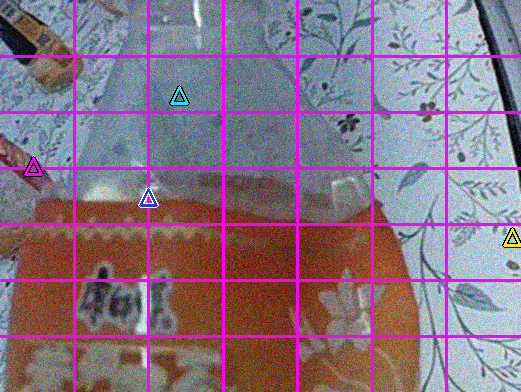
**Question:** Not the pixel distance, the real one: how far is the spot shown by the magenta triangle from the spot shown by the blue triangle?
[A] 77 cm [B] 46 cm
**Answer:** B

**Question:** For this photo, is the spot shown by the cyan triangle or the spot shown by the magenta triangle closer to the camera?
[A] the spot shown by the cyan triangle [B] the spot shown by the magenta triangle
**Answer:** A

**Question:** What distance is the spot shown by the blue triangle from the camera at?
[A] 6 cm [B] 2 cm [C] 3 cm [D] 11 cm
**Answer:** A

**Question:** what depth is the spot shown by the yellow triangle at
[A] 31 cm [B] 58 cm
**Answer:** A

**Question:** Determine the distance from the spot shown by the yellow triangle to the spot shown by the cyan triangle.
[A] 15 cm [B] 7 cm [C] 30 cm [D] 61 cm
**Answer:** C

